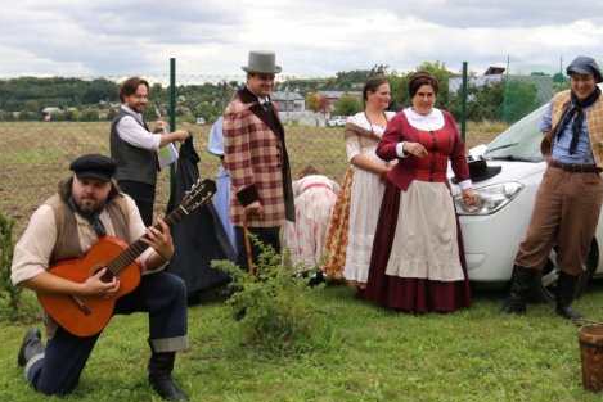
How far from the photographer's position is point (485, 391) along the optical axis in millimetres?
4568

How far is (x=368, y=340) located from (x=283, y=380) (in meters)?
0.95

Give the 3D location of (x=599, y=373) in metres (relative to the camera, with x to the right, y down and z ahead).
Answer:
(1.66, 0.96, 4.46)

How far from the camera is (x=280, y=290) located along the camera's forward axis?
5.15 metres

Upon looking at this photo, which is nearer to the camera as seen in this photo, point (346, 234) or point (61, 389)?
point (61, 389)

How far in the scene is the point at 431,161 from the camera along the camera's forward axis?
20.1 ft

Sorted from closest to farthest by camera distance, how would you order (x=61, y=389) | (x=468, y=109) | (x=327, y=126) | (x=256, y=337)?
(x=61, y=389) → (x=256, y=337) → (x=327, y=126) → (x=468, y=109)

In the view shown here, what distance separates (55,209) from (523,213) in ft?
12.2

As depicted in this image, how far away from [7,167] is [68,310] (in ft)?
37.7

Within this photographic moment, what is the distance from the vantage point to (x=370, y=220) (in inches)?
259

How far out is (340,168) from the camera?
36.2ft

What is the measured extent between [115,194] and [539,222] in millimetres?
3240

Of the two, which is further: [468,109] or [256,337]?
[468,109]

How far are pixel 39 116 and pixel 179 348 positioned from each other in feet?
18.3

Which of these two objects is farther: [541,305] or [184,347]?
[541,305]

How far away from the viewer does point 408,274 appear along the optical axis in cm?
621

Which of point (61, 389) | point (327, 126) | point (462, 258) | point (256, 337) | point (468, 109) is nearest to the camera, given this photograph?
point (61, 389)

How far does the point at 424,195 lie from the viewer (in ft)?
20.1

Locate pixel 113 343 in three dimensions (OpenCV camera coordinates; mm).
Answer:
(-1328, 1010, 5539)

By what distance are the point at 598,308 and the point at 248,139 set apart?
3.14m

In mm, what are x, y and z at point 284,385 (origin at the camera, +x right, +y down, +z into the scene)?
(-99, 1091, 4640)

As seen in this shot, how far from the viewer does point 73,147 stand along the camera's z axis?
13.2 m

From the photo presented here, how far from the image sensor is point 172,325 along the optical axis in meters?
4.52
